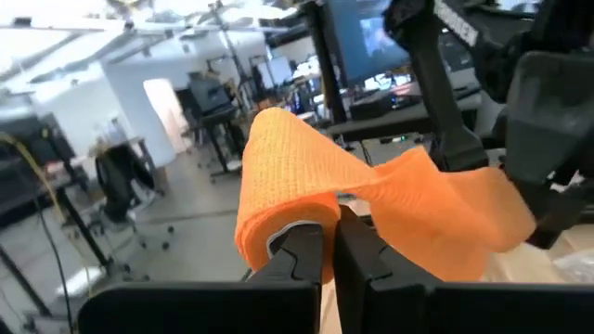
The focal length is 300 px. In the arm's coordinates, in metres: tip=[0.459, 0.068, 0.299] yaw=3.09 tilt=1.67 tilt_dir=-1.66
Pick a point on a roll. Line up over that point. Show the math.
Roll: pixel (293, 165)
Spot straight below the gripper: (327, 222)
Error right in the picture ≈ -0.005 m
Error up in the picture ≈ 0.000 m
Picture right, in the arm's axes = (cos(yaw), sin(yaw)) = (cos(3.09), sin(3.09)) = (-0.999, 0.052)
Picture up, in the arm's axes = (-sin(yaw), cos(yaw)) = (-0.052, -0.999)
Move = error right · picture right + error up · picture up = -0.005 · (-0.999, 0.052) + 0.000 · (-0.052, -0.999) = (0.005, 0.000) m
New position = tip + move = (0.459, 0.068) + (0.005, 0.000) = (0.464, 0.068) m
Distance to move = √(0.005² + 0.000²) = 0.005 m
Lined up already (within 0.02 m)? 0.005 < 0.02, so yes
